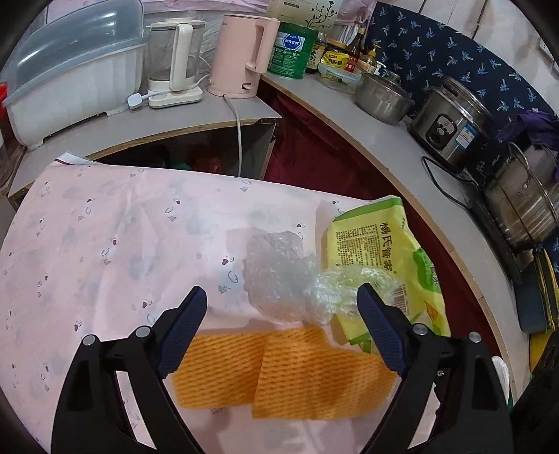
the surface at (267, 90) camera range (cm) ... 55.2
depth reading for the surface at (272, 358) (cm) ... 13.5
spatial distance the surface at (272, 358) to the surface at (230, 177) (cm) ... 22.4
